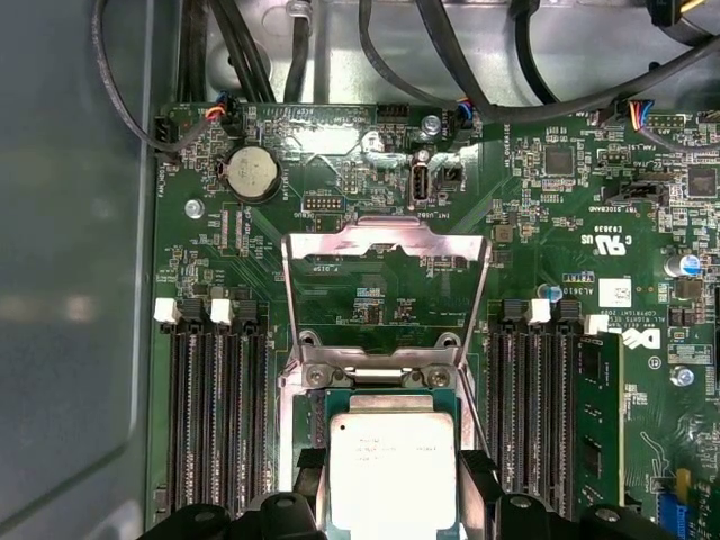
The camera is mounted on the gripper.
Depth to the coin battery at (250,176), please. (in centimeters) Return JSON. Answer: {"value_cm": 17.3}
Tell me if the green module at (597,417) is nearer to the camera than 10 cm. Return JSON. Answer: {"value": false}
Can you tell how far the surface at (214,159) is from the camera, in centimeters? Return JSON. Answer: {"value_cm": 17.9}
